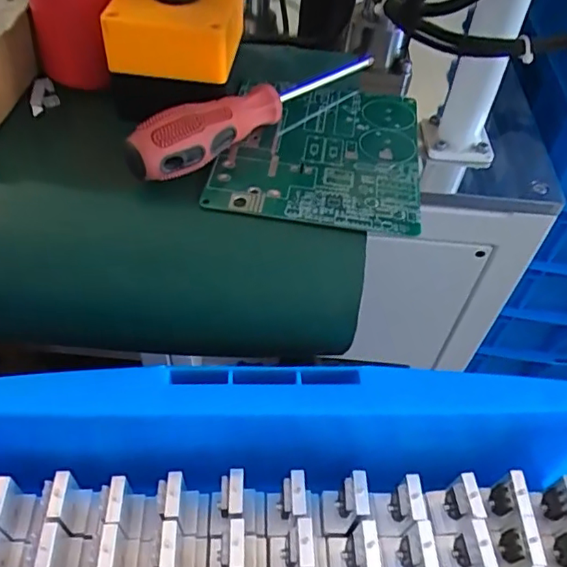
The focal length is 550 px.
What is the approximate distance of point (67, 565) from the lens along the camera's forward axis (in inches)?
11.73

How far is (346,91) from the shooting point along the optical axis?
1.357 feet

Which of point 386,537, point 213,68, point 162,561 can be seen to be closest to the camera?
point 162,561

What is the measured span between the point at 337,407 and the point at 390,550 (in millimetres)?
94

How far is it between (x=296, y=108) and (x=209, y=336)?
16.7 centimetres

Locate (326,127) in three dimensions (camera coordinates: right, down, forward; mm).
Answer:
(28, -103, 367)

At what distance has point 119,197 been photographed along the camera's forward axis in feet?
1.045

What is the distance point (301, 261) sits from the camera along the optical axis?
314 millimetres

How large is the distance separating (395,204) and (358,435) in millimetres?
133

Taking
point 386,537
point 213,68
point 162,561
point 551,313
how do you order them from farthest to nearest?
point 551,313, point 213,68, point 386,537, point 162,561

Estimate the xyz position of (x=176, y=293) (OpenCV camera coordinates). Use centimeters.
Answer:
(-6.5, 0.6, 33.5)

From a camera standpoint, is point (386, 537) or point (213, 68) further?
point (213, 68)

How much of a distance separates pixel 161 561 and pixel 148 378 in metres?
0.094

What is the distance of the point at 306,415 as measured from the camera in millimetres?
299

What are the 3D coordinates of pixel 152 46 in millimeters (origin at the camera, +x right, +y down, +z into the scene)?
(-82, -148, 347)

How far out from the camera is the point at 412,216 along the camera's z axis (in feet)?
1.018

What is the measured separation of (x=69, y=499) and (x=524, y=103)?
55.0cm

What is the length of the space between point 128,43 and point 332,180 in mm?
157

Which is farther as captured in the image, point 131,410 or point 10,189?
point 10,189

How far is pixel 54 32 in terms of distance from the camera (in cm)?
50.3

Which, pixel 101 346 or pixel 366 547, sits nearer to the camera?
pixel 366 547

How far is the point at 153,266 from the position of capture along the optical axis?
33.0 centimetres

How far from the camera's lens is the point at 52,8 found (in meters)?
0.460
